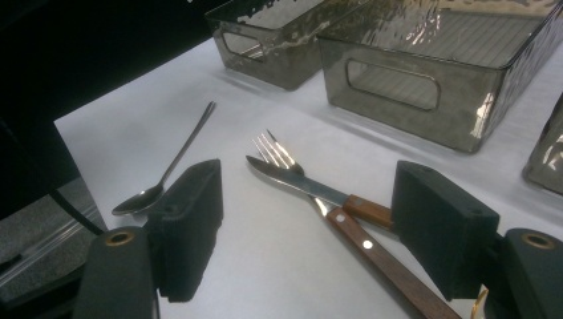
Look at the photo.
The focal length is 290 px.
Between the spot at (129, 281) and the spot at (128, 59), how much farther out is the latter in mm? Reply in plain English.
Approximately 999mm.
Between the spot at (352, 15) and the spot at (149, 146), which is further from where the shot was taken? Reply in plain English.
The spot at (149, 146) is further away.
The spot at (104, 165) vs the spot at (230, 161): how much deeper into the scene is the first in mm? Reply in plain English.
Approximately 44mm.
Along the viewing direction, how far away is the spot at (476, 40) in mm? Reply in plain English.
335mm or so.
